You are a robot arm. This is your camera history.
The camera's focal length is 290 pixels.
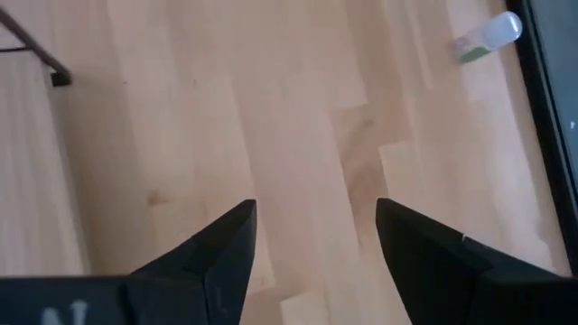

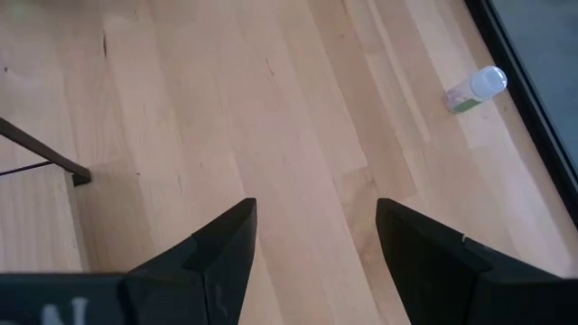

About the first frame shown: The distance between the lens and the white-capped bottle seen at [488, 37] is 318 mm.
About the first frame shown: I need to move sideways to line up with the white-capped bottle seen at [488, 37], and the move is 207 mm right.
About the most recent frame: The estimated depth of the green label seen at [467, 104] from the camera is 351 mm.
